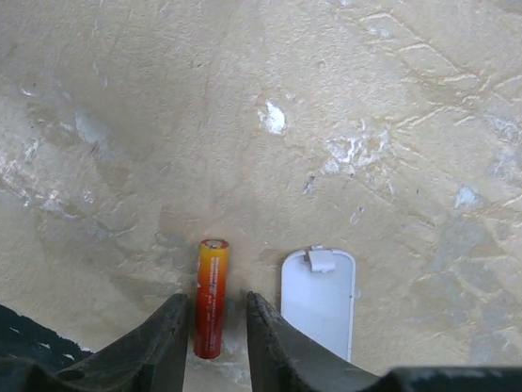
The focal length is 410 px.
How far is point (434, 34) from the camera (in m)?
0.132
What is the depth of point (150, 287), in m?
0.150
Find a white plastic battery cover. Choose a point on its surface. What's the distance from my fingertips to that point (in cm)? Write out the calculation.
Where the fingertips would meet: pixel (214, 304), depth: about 14.8 cm
White plastic battery cover: pixel (319, 269), depth: about 14.4 cm
Ahead = object depth - fingertip depth = 14.4 - 14.8 = -0.4 cm
Right of the fingertips: about 3.7 cm
Down from the fingertips: about -1.3 cm
Straight-line distance = sqrt(ahead^2 + right^2 + down^2) = sqrt((-0.4)^2 + 3.7^2 + (-1.3)^2) = 3.9 cm
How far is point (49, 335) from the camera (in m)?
0.155
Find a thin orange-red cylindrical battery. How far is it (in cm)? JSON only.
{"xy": [213, 250], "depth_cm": 14.1}
